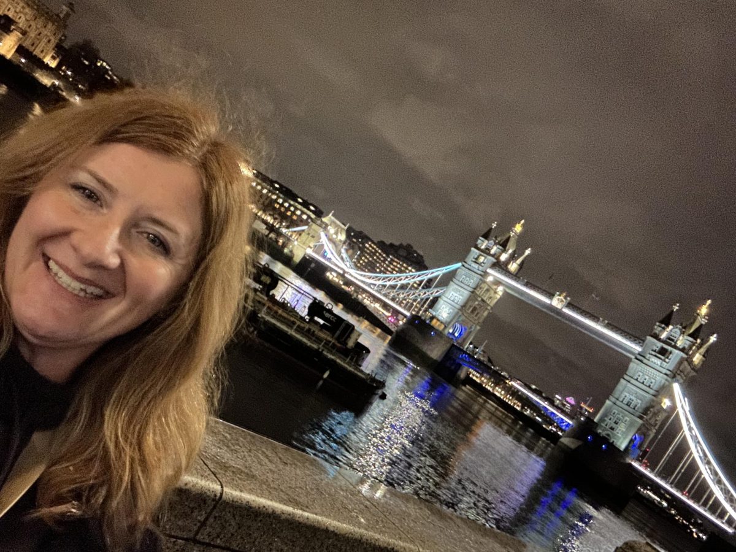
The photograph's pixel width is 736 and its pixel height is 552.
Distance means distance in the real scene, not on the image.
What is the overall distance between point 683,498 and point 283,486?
51317 millimetres

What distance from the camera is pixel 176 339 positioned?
1246 mm

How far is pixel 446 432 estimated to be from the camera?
21375 millimetres

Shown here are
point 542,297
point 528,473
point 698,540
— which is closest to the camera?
point 528,473

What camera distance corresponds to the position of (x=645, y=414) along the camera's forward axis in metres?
48.7

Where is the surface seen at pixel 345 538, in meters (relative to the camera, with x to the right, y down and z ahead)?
(-0.08, 0.97, 2.12)

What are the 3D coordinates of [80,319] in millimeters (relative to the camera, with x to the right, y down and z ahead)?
(-528, 79, 1057)

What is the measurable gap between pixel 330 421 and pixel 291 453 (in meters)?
10.8

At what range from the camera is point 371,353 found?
34.2 meters

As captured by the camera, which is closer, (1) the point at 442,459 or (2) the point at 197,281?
(2) the point at 197,281

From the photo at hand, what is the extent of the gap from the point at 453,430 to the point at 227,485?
876 inches

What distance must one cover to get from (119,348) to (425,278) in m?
64.9

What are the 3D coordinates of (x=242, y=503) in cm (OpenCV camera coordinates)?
(-40, 72, 182)

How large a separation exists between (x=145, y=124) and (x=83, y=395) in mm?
557

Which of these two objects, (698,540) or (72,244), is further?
(698,540)

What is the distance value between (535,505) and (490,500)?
4550mm

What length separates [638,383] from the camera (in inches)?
2002

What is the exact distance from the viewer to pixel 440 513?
10.4 ft

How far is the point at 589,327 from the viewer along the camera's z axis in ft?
198

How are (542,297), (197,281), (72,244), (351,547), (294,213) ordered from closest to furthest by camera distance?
1. (72,244)
2. (197,281)
3. (351,547)
4. (542,297)
5. (294,213)

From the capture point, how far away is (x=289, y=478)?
7.20 feet

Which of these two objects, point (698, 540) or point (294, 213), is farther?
point (294, 213)

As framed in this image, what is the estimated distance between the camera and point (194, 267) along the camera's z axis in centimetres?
124
